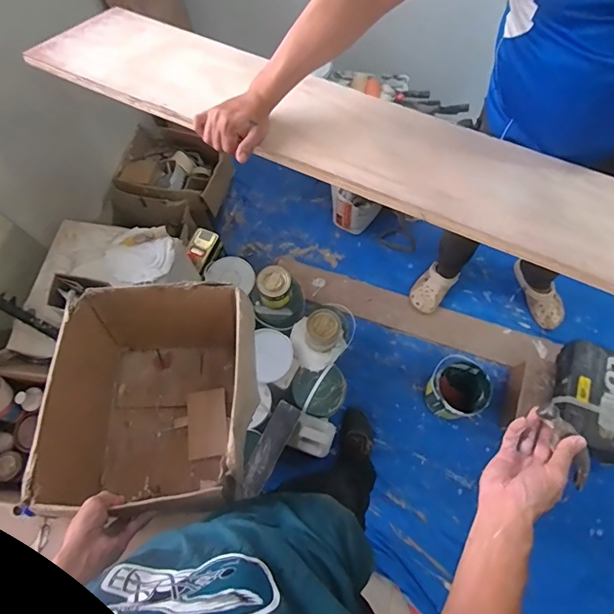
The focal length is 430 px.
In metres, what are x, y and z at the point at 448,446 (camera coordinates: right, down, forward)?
(0.490, 0.482, 1.478)

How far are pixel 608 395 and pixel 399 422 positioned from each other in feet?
2.124

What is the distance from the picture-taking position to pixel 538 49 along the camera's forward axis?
0.680 m

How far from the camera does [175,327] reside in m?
0.914

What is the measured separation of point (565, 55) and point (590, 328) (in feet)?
4.235

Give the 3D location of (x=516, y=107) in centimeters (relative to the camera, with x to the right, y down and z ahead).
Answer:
(40.3, -38.3, 82.1)

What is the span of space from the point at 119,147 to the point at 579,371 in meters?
1.713

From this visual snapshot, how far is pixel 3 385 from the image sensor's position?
1.076 m

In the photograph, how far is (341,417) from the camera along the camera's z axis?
5.037ft

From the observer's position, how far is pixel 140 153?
1.643 meters

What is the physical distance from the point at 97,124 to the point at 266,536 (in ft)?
4.645

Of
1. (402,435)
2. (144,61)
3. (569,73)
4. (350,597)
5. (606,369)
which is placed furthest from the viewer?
(402,435)

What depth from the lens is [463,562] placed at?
46.8 centimetres

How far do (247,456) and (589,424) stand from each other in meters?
1.017

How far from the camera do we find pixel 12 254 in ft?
3.953

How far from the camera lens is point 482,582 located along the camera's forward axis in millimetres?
441

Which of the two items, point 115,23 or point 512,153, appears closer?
point 512,153

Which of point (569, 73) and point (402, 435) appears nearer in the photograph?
point (569, 73)

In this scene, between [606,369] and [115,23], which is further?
[606,369]

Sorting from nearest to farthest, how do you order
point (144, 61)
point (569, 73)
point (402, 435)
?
1. point (569, 73)
2. point (144, 61)
3. point (402, 435)

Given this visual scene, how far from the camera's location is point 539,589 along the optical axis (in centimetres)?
145.6

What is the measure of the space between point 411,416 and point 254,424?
1.920 feet

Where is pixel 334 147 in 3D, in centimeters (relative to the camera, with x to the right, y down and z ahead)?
(5.0, -28.8, 77.3)
